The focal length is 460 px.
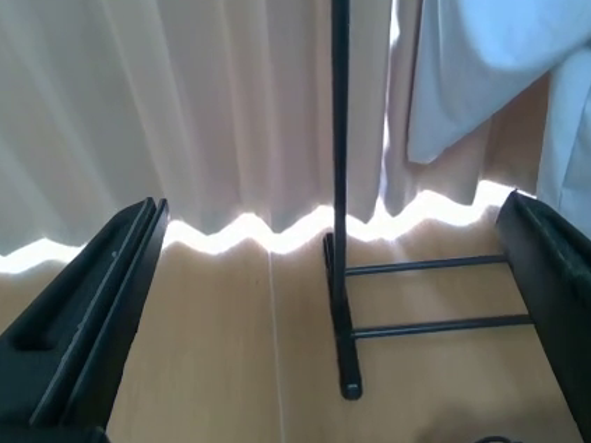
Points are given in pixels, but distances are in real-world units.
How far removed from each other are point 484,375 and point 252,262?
557 mm

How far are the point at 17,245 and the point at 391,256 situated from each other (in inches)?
36.12

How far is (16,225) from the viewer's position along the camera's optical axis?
1075 mm

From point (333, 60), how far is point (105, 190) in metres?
0.628

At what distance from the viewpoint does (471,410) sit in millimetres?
816

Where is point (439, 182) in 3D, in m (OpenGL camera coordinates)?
(0.351, 0.096, -1.109)

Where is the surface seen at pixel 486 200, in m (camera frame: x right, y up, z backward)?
(0.477, 0.053, -1.129)

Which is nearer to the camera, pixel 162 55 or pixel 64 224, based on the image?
pixel 162 55

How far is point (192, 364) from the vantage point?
919 millimetres

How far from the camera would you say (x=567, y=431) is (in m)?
0.779

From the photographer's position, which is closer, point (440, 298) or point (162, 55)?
point (162, 55)

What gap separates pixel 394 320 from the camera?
3.141 ft

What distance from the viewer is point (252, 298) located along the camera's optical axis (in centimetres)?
102.0

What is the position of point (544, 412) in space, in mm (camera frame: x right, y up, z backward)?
(449, -346, -804)

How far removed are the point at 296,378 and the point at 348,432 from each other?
0.141 meters

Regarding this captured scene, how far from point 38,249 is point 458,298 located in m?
1.015

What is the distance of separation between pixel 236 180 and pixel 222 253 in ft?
0.611

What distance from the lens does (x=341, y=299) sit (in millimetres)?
946

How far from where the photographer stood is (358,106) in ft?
3.065

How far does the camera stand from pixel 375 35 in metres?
0.821

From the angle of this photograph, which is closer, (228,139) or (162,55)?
(162,55)
